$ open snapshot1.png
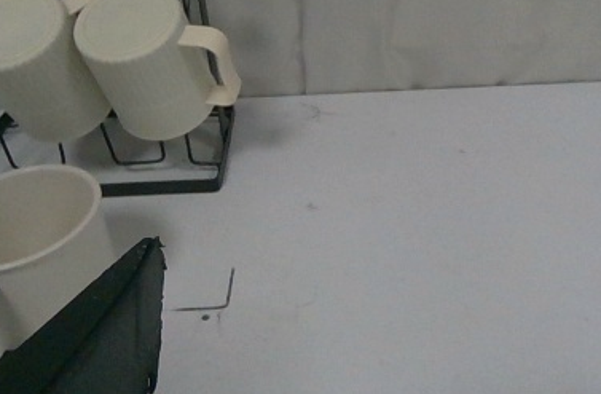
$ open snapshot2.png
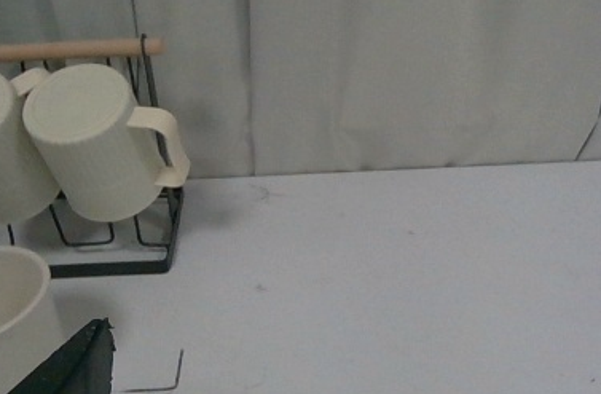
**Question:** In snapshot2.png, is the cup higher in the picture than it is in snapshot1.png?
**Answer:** no

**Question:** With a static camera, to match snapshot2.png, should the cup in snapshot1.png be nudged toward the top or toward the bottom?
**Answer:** toward the bottom

